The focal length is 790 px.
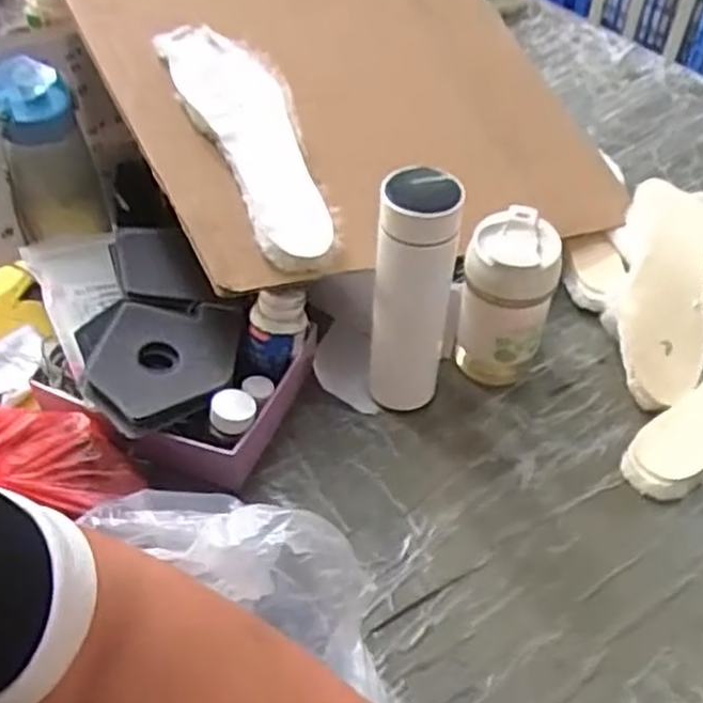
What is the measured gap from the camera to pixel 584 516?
676mm

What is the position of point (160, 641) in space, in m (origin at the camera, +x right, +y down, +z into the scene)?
(-0.086, 0.131, 0.352)

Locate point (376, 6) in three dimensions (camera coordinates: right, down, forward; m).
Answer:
(0.030, -0.407, 0.972)

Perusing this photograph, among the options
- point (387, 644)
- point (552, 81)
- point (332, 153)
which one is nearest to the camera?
point (387, 644)

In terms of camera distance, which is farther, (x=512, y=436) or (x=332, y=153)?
(x=332, y=153)

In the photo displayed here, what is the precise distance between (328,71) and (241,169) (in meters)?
0.517

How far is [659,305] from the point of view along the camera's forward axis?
771mm

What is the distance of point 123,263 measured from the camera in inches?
28.40

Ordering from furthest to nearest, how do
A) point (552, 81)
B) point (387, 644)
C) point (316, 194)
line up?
point (552, 81), point (316, 194), point (387, 644)

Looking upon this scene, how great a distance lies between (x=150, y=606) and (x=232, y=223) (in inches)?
14.47

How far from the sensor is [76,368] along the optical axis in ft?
2.247

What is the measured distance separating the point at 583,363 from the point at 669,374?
0.269ft

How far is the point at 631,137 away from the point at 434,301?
0.555 meters

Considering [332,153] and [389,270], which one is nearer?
[389,270]

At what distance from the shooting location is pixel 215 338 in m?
0.706

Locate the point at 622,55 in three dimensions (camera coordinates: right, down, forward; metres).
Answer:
(0.390, -0.424, 1.163)

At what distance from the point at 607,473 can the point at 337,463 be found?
0.799ft

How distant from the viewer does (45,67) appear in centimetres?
67.6

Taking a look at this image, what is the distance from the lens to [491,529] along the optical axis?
26.31 inches

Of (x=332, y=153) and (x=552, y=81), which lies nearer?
(x=552, y=81)

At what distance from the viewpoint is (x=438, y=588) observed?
62.9 cm

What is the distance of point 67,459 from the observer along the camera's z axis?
62.7 centimetres

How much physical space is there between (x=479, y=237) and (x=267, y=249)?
191mm
